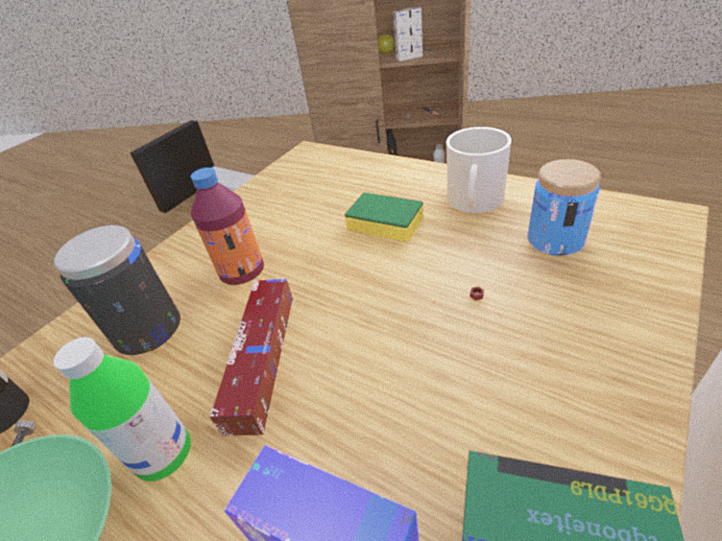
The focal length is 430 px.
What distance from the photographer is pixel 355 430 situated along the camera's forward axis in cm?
42.9

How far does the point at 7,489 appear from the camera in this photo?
0.411m

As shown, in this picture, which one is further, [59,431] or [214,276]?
[214,276]

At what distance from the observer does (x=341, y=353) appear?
0.502 metres

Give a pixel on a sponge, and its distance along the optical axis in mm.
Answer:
(385, 216), 643 mm

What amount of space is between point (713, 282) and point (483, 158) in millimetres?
1631

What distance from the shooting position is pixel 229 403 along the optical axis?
42.5cm

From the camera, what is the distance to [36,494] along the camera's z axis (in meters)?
0.413

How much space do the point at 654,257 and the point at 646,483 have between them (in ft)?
1.187

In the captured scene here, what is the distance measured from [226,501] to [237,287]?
0.960 feet

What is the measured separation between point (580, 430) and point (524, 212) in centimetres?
35.2

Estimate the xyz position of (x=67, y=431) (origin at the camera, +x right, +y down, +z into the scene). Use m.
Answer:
(-0.319, 0.174, 0.468)

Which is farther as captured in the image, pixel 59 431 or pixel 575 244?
pixel 575 244

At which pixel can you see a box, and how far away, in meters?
(253, 361), 0.460 meters

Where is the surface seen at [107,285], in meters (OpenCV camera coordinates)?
(-0.272, 0.016, 0.460)

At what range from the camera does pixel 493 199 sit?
26.09 inches

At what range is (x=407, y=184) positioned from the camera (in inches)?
30.06

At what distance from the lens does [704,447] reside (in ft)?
2.265

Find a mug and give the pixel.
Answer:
(477, 167)

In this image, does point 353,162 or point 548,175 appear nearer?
point 548,175

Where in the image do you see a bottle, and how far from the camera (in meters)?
[225, 229], 0.555 meters
